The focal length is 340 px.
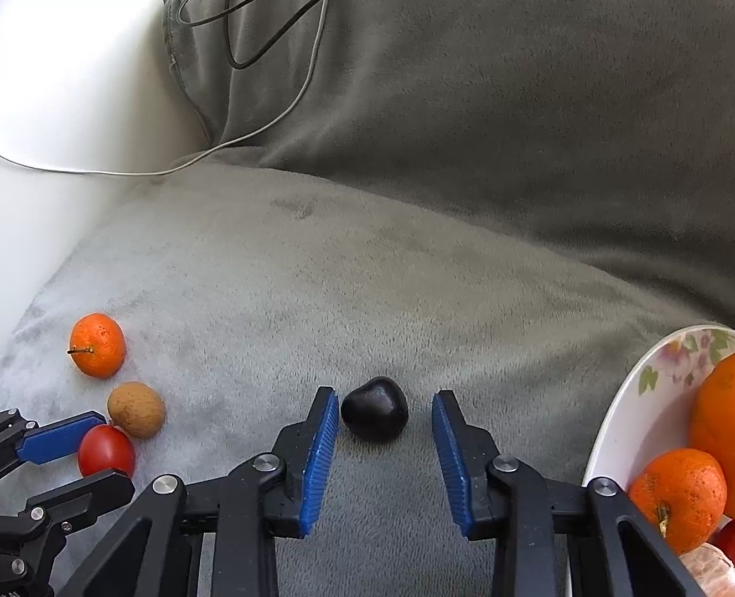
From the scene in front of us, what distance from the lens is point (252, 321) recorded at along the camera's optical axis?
6.54 inches

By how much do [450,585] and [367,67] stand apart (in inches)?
10.65

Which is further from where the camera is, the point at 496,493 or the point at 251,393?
the point at 251,393

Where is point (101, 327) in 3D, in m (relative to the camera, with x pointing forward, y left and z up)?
(0.147, 0.148, -0.014)

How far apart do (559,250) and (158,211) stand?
31.3cm

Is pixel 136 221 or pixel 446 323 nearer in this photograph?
pixel 446 323

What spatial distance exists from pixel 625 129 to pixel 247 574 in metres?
0.224

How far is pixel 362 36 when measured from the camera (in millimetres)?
169

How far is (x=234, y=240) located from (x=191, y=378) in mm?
95

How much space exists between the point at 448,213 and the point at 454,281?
7.5 centimetres

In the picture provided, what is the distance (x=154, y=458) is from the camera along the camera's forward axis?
0.410 feet

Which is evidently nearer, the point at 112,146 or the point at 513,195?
the point at 513,195

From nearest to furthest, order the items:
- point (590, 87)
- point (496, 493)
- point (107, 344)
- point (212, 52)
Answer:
1. point (496, 493)
2. point (590, 87)
3. point (107, 344)
4. point (212, 52)

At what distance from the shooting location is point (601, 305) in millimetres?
146

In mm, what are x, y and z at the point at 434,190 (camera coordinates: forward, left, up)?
(224, -46, 75)

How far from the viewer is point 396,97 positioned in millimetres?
188

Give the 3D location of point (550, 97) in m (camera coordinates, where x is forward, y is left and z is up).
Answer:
(0.139, -0.095, 0.108)

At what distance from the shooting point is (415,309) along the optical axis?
6.28 inches

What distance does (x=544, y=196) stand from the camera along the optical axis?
18.6cm

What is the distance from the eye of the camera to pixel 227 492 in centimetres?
6.4

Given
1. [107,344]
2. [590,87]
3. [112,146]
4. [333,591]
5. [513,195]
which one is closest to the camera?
[333,591]

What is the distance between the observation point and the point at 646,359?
0.095m

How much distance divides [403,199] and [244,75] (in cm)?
18.3
